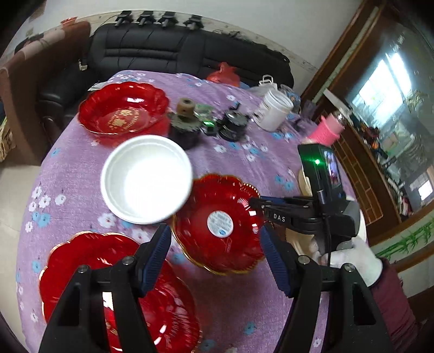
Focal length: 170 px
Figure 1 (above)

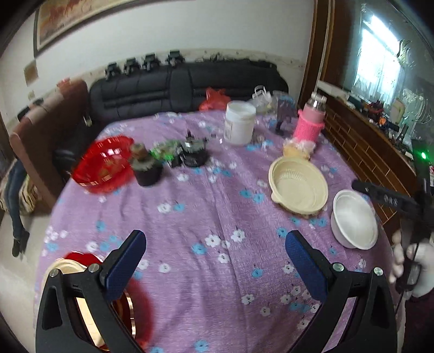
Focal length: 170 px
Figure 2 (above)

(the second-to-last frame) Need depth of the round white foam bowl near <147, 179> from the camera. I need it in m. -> I'd estimate 0.244 metres.
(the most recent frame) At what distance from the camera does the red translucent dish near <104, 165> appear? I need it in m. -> 0.410 metres.
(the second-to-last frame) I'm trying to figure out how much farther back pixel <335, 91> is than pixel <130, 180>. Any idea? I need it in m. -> Pixel <335, 91> is 0.793 metres farther back.
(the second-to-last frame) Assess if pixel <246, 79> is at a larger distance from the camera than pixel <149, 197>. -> Yes.
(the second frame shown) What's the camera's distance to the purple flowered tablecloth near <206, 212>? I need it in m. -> I'd say 0.323 metres.
